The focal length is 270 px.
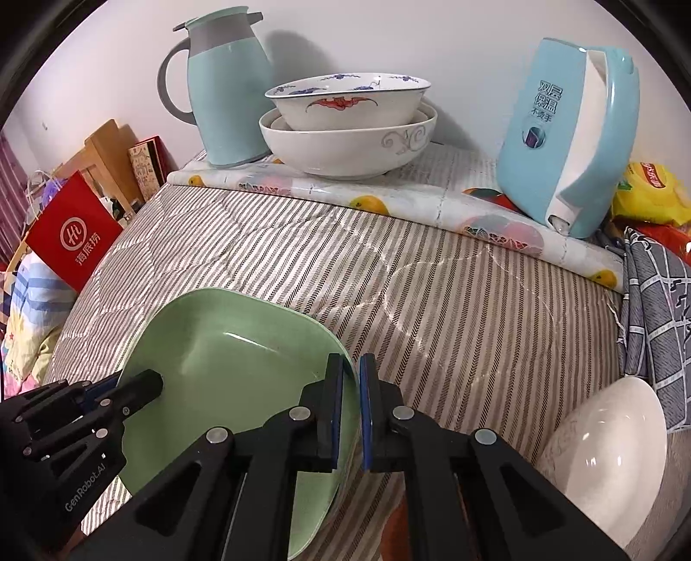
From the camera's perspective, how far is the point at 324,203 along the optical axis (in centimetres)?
25.8

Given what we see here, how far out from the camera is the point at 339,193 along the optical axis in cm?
23.8

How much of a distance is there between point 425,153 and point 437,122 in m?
0.067

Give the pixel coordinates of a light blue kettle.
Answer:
(566, 138)

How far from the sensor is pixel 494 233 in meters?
0.199

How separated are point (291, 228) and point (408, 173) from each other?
150 mm

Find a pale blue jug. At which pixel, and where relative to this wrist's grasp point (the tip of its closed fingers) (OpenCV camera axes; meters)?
(225,91), offset (-0.160, -0.291, 0.102)

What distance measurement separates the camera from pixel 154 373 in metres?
0.128

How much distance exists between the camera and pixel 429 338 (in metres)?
0.177

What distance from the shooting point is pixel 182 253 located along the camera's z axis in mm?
242

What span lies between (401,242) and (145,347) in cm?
21.4

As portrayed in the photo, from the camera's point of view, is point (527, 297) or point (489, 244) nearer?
point (527, 297)

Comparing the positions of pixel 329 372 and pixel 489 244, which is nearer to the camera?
pixel 329 372

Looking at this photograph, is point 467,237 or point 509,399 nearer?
point 509,399

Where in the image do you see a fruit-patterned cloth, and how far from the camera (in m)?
(410, 203), 0.220 m

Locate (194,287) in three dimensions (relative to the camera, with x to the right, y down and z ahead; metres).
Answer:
(-0.147, -0.007, 0.218)

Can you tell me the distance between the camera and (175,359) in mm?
147

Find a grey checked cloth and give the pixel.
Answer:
[661,319]

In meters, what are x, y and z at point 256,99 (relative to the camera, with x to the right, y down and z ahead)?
(-0.124, -0.255, 0.261)

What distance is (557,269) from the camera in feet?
0.647

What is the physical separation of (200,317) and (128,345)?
0.411 feet

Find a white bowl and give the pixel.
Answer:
[605,453]
